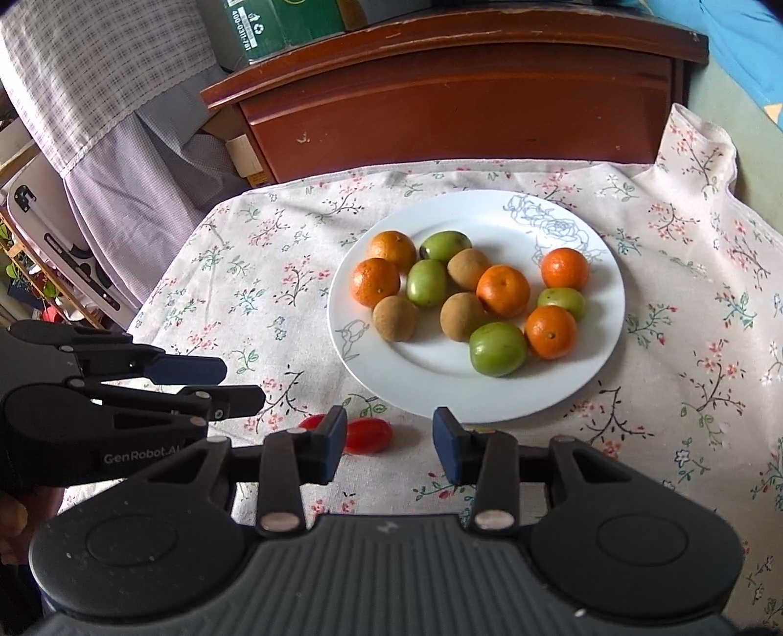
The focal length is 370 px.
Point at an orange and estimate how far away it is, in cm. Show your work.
Position in the image: (504, 288)
Edges: (480, 276), (526, 304)
Span in the image = √((526 − 480)² + (304 − 276)²) = 54 px
True span ≈ 3.3 cm
Distance from the camera = focal length × true span / span in the image = 370 × 3.3 / 54 = 22.6 cm
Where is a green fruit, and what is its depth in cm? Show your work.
Position in the image: (498, 347)
Edges: (469, 351), (527, 347)
Span in the image = √((527 − 469)² + (351 − 347)²) = 58 px
True span ≈ 3.1 cm
Distance from the camera = focal length × true span / span in the image = 370 × 3.1 / 58 = 19.8 cm
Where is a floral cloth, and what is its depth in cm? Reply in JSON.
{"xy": [686, 400], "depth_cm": 15.5}
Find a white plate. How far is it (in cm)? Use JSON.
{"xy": [422, 374], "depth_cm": 21.1}
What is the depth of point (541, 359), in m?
0.19
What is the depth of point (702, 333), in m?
0.18
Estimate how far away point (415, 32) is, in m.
0.22
